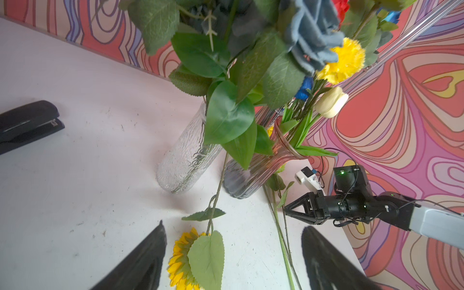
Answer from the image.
Input: You're trying to reach the sunflower stem located at (210, 222). Move left or right?
Output: left
Input: Is the sunflower stem located at (210, 222) still farther away than 2in along the line the tool tip is pointing? True or false?
Output: true
